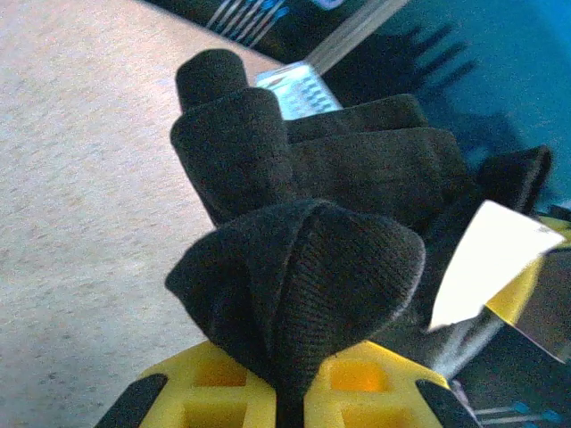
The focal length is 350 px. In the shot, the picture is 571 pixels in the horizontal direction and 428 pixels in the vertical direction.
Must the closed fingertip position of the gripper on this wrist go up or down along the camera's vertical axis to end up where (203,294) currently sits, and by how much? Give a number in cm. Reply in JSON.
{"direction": "up", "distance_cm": 1.8}

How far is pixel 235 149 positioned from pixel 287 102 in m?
0.498

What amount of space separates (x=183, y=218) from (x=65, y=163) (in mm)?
119

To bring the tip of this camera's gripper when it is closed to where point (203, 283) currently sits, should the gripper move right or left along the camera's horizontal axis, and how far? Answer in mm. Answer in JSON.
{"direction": "left", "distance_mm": 18}

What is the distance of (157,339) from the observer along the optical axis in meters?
0.295

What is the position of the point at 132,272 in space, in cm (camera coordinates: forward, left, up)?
(30.5, 13.5, -5.2)

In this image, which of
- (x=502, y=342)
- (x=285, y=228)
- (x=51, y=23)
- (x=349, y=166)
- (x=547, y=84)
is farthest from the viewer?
(x=502, y=342)

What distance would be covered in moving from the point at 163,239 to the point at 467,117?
575 mm

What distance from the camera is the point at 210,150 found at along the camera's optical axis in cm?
10.1

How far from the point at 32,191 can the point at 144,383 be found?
282 mm

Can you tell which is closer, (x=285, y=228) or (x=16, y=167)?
(x=285, y=228)

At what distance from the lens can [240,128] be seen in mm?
99

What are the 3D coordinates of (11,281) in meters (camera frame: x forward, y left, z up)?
(0.240, 0.191, -0.047)

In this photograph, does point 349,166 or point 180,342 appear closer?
point 349,166

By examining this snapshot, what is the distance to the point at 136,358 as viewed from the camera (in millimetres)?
275

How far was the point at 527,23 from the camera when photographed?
56.7 cm

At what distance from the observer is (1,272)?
238 mm

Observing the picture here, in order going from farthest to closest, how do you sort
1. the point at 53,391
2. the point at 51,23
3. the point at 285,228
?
the point at 51,23, the point at 53,391, the point at 285,228

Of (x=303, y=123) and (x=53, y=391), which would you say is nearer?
(x=303, y=123)

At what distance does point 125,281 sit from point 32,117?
16.6 centimetres

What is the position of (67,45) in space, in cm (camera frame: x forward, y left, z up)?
(36.3, 23.1, 17.7)

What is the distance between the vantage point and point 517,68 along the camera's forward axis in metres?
0.580

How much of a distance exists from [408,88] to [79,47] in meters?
0.573

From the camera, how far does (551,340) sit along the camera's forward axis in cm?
15.7

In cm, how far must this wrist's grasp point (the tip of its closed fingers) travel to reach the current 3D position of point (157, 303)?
25.0

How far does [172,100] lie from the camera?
44.6 cm

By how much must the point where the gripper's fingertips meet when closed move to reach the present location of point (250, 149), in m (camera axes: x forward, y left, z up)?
(0.005, 0.011, 0.052)
